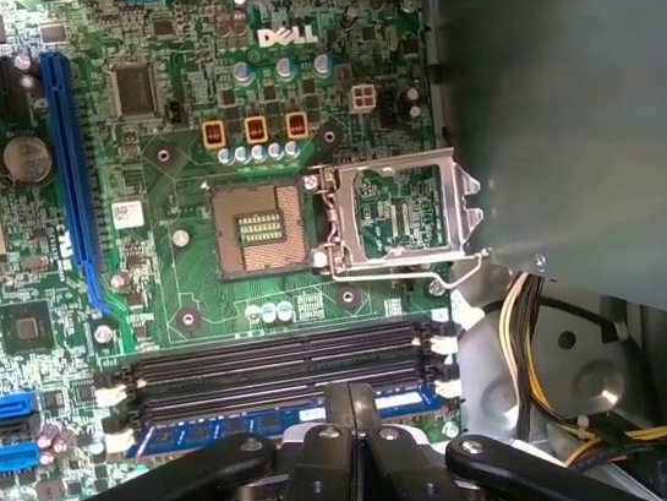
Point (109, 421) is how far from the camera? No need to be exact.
about 0.20 meters

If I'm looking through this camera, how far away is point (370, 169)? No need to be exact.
about 0.23 meters

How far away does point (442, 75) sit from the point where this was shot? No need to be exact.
about 0.23 meters

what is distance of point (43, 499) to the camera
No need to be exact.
about 0.22 meters

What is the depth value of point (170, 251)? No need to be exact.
about 0.22 meters

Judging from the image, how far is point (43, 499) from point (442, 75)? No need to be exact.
about 0.27 meters

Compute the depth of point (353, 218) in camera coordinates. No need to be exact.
about 0.22 meters

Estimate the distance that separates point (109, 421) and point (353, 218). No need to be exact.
about 0.14 meters

